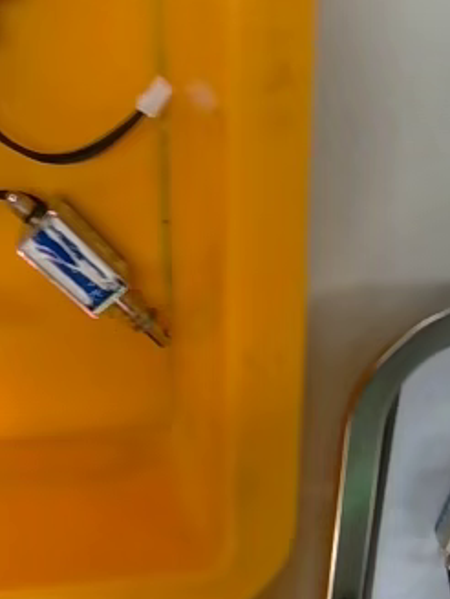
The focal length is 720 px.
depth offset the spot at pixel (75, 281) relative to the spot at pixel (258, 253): 48 mm
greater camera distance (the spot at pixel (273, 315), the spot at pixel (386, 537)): The spot at pixel (386, 537)
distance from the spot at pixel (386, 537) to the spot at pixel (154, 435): 99 mm
